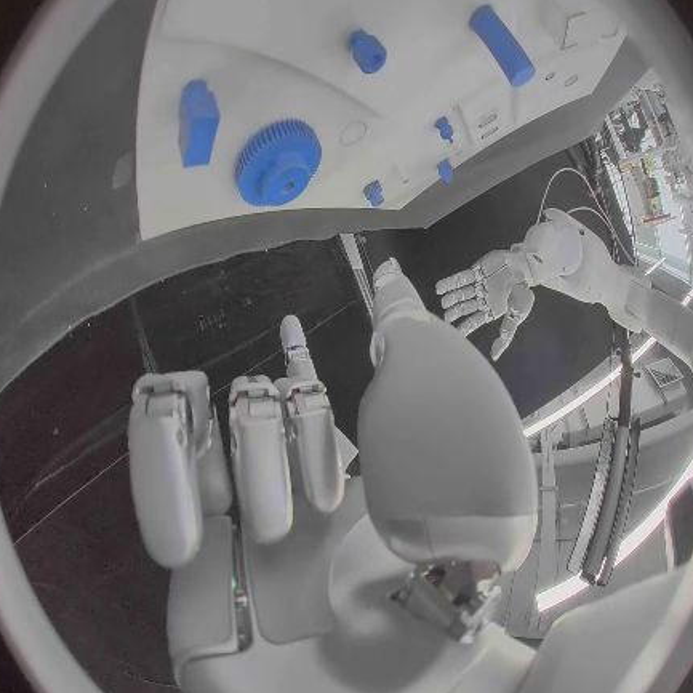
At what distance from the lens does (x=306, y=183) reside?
0.139m

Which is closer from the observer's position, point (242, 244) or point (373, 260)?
point (242, 244)

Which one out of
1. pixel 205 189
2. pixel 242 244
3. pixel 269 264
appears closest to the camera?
pixel 205 189

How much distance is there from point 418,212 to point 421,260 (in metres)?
0.559

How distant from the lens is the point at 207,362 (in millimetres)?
562

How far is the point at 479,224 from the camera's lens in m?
0.818

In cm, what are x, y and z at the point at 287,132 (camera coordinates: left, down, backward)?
(3.7, -10.5, -10.5)

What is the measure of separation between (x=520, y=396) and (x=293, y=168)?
136.4 centimetres

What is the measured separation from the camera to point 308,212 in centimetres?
23.4

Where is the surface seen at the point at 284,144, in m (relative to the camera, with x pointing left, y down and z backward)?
(0.039, -0.099, -0.108)

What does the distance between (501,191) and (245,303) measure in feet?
3.666

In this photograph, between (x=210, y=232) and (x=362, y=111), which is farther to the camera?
(x=210, y=232)

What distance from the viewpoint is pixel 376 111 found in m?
0.130

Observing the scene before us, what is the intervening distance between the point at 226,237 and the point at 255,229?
0.032m

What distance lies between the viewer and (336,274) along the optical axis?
853 millimetres

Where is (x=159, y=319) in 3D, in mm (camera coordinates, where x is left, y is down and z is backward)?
(536, -66, -482)

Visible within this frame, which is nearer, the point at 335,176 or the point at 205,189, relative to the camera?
the point at 205,189

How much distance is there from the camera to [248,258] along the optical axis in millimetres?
645

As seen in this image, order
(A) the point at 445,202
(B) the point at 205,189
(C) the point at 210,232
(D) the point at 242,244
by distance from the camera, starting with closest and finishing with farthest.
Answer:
(B) the point at 205,189 < (C) the point at 210,232 < (D) the point at 242,244 < (A) the point at 445,202

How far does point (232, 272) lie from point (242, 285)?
46mm

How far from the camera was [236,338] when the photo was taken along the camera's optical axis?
618 millimetres

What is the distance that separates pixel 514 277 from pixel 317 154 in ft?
1.146

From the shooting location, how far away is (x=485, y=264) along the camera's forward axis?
1.043 ft
